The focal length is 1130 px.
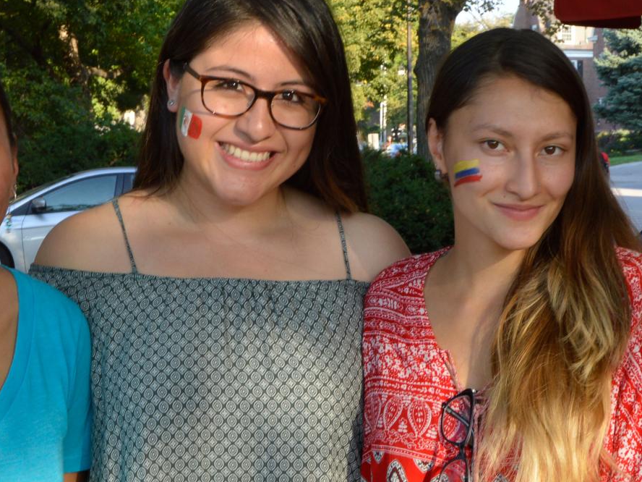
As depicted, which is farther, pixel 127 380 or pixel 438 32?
pixel 438 32

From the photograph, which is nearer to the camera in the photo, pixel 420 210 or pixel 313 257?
pixel 313 257

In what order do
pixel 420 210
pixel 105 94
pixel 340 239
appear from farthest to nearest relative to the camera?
pixel 105 94 > pixel 420 210 > pixel 340 239

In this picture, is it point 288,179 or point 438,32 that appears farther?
point 438,32

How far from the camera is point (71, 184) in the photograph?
1396 cm

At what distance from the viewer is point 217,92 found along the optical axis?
86.3 inches

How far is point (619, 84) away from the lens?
5741 centimetres

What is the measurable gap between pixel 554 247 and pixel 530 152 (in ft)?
0.65

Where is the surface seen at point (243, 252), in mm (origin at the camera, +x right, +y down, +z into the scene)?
(-158, 24, 2281)

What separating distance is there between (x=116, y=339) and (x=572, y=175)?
90 centimetres

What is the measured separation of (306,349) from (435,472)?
0.33 m

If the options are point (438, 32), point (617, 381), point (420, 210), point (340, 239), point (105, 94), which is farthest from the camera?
point (105, 94)

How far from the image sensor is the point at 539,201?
6.93 ft

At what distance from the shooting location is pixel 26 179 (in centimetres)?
2009

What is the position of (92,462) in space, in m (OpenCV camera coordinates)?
(-0.42, 0.41, 2.07)

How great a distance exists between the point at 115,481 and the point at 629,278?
39.1 inches

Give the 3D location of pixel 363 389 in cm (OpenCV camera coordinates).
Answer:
(8, 29, 221)

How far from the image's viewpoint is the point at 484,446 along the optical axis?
2.02 m

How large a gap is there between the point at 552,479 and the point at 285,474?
1.57 ft

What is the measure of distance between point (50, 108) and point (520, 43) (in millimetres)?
23400

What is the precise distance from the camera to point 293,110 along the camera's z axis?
2.22 m

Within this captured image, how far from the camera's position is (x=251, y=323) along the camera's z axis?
2.15 metres

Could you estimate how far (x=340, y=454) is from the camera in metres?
2.16
